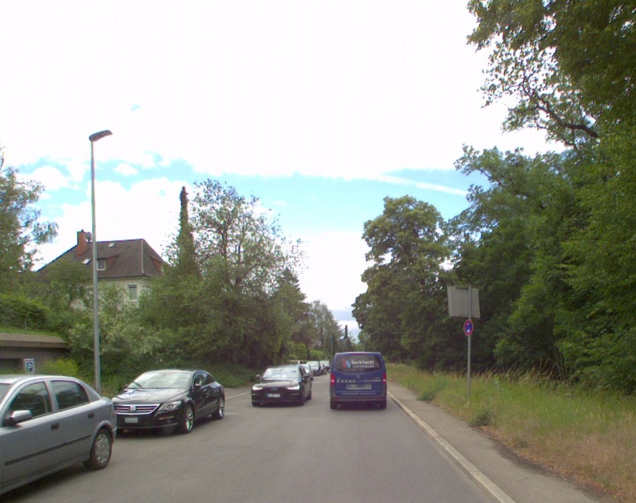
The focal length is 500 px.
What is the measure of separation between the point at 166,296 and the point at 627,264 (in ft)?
95.7

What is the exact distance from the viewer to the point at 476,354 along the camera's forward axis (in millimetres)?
41385

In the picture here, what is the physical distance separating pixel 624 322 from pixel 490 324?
1109 inches

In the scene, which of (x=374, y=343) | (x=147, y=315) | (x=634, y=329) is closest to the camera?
(x=634, y=329)

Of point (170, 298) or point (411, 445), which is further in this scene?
point (170, 298)

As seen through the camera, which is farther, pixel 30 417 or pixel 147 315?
pixel 147 315

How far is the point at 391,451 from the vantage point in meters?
8.00

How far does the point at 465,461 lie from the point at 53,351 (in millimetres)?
28468

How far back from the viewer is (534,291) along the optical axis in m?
28.7

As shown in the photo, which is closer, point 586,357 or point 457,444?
point 457,444

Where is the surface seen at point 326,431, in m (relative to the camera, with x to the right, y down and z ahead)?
(0.19, 3.88, 10.53)

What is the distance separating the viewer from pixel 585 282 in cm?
898

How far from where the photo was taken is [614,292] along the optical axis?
899cm

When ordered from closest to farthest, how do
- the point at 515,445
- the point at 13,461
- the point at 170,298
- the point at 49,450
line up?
the point at 13,461 < the point at 49,450 < the point at 515,445 < the point at 170,298

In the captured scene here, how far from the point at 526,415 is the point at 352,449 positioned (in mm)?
3212

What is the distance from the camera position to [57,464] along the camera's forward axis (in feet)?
20.0

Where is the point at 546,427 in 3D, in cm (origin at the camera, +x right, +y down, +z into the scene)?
(356, 264, 717)

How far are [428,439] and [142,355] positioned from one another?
23.2 meters

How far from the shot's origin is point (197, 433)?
10.6 metres

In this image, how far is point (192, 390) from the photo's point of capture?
11.4 metres

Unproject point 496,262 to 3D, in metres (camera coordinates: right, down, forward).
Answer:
(12.44, 0.72, 34.45)

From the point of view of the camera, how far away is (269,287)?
38.3m

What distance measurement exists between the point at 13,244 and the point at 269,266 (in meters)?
19.2
